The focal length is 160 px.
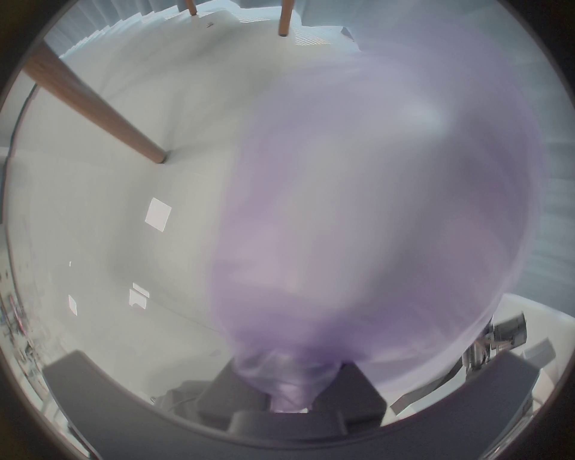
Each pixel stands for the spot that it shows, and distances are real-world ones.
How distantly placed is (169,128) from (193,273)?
0.329 metres

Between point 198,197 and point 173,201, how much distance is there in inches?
2.38

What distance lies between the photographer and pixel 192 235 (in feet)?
0.921

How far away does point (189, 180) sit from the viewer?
0.275m

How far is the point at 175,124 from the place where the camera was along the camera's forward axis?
256 mm

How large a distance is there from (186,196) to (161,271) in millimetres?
173

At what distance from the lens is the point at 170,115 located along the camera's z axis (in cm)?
25.2

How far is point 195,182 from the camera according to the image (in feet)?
0.907

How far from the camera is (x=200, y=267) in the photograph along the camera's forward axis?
0.923 ft

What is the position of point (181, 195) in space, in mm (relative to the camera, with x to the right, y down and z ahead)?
(-218, -72, 275)

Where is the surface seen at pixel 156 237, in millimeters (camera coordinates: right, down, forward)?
(-283, 16, 273)

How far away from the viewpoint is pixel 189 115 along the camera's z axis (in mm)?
258

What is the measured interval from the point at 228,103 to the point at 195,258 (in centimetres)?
34.0

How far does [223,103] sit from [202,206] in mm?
233

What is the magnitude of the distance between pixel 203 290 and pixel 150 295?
15.2cm

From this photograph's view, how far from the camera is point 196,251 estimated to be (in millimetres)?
281

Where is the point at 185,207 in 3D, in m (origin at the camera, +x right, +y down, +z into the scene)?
(-0.207, -0.045, 0.278)

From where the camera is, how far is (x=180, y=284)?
0.278 m
